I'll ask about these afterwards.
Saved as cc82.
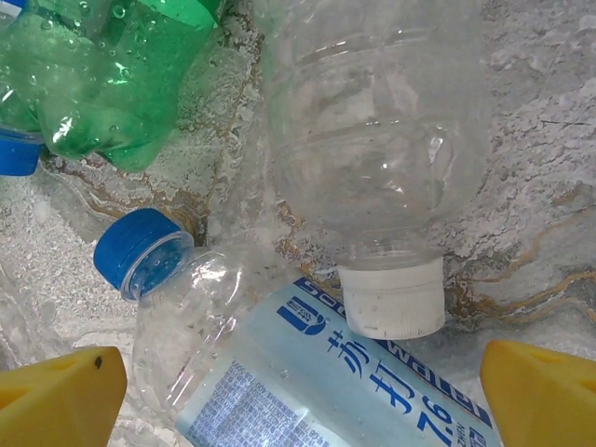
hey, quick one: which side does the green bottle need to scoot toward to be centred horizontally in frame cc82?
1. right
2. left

1

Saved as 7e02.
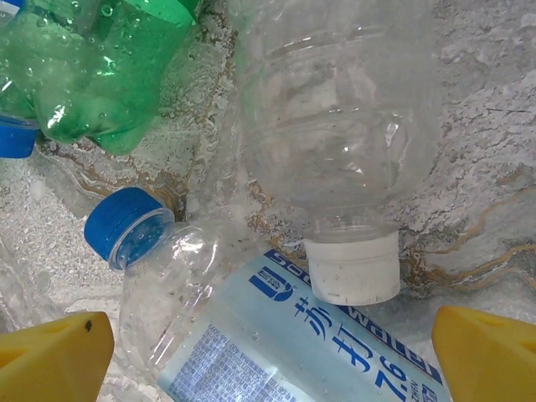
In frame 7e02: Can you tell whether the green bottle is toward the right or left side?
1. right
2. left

2

